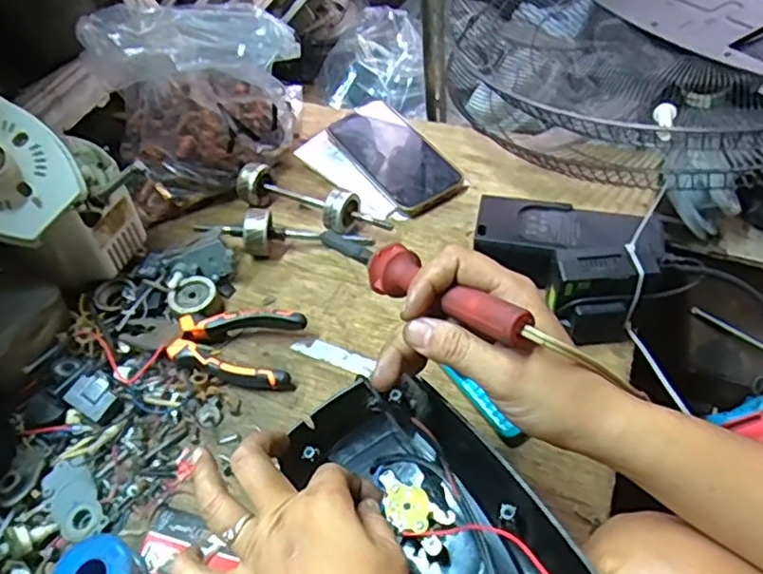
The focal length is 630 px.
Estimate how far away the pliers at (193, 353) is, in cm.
53.9
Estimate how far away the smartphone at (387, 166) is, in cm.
67.9
